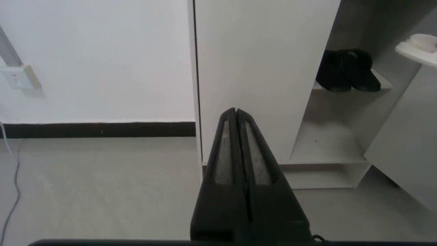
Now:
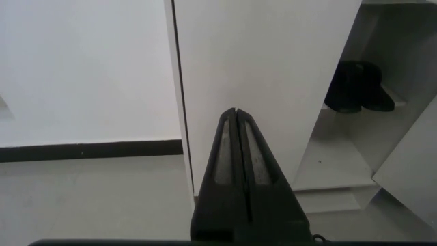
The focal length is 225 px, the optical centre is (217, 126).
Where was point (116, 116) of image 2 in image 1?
[134, 97]
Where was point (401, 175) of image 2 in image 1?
[386, 150]
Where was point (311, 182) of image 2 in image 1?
[307, 156]
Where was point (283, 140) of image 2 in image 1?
[281, 112]
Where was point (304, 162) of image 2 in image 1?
[301, 141]
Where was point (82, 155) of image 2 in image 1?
[101, 134]
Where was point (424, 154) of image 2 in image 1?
[404, 129]
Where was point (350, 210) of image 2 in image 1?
[344, 187]
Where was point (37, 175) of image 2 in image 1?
[62, 150]
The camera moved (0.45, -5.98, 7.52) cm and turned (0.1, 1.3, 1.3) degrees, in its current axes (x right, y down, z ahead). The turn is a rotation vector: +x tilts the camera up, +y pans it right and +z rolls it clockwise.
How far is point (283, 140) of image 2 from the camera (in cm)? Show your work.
In image 1: (281, 112)
Lens distortion: small
Corrected for the turn = (281, 112) rotated by (-0.1, -1.3, -1.3) degrees = (275, 111)
Shift in y = 111 - 140 = -29 px
Pixels from centre = 111 - 126 = -15 px
Depth = (focal length * move down - pixels from centre * move ahead) / shift = (225 * (-5.98) - (-15) * 7.52) / (-29) = (-1345.5 - (-112.8)) / (-29) = -1232.7 / (-29) = 42.5 cm
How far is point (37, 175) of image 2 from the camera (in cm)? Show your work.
In image 1: (62, 150)
Lens distortion: small
Corrected for the turn = (62, 150) rotated by (-0.1, -1.3, -1.3) degrees = (55, 154)
Shift in y = 154 - 175 = -21 px
Pixels from centre = 154 - 126 = 28 px
Depth = (focal length * move down - pixels from centre * move ahead) / shift = (225 * (-5.98) - 28 * 7.52) / (-21) = (-1345.5 - 210.56) / (-21) = -1556.06 / (-21) = 74.1 cm
